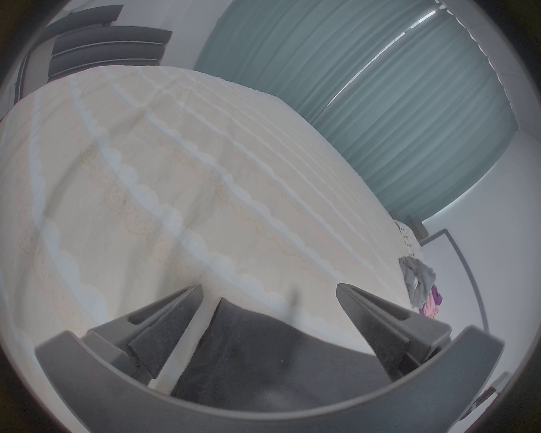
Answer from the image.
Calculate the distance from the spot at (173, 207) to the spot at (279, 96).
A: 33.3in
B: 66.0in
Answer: B
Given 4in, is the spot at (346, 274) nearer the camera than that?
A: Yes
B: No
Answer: B
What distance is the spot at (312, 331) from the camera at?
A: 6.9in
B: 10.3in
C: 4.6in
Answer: C
